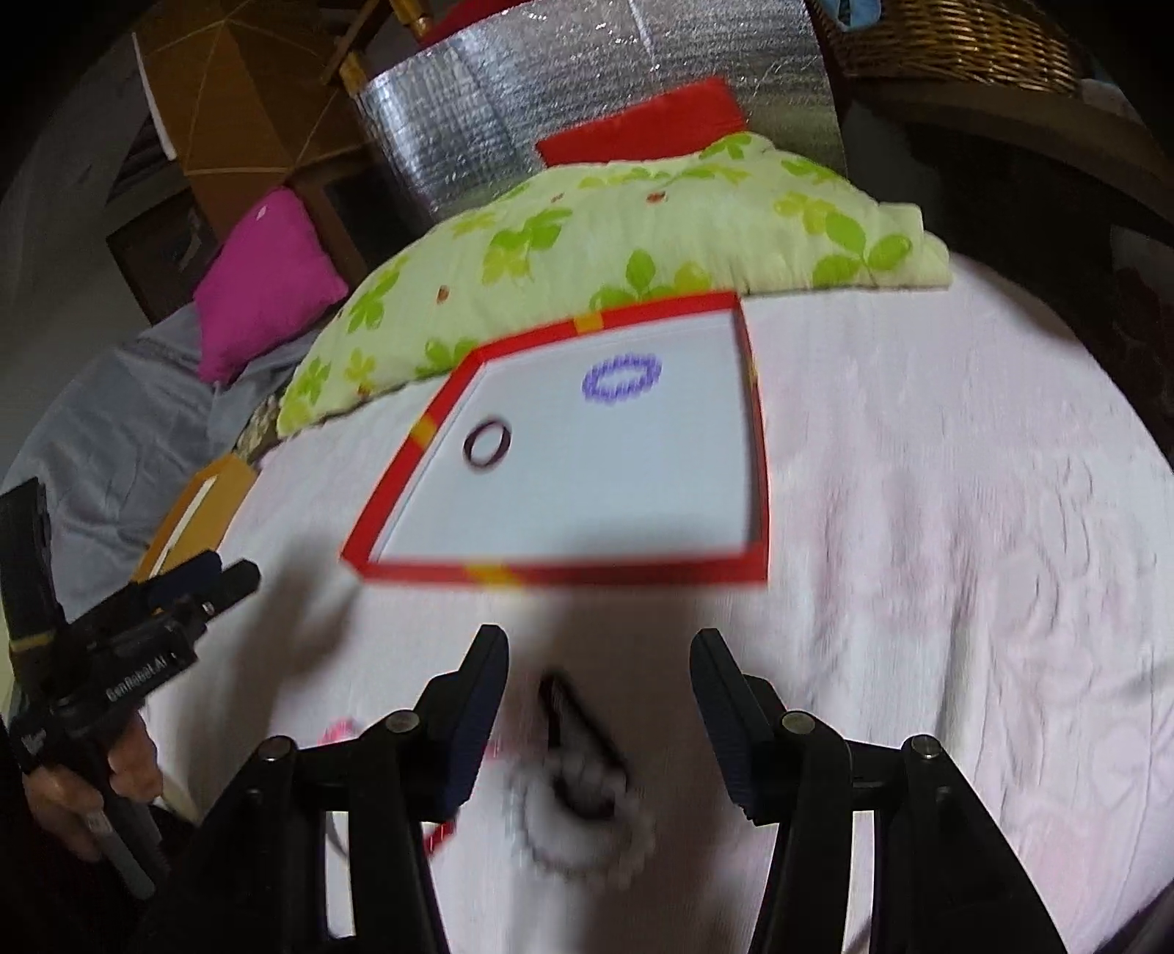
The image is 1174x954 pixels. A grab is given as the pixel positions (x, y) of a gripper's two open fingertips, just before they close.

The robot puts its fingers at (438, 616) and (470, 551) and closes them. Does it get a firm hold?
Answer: Yes

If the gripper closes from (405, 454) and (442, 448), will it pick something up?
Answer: Yes

